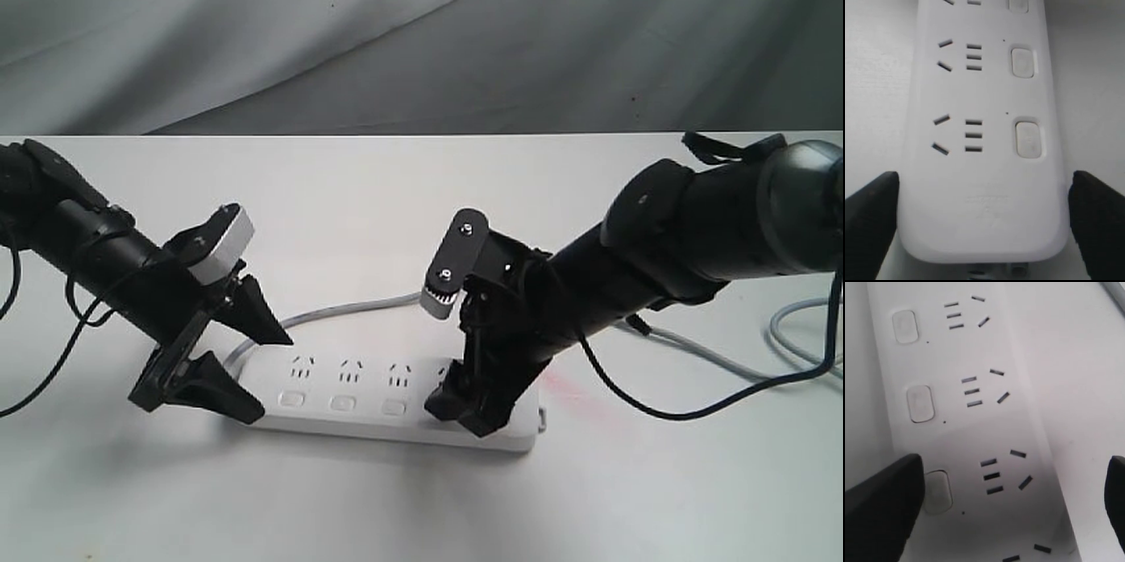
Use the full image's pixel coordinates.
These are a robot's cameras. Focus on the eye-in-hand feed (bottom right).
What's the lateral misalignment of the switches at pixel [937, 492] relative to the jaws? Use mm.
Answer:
Left: 36 millimeters
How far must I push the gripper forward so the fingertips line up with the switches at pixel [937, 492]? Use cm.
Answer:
1.1 centimeters
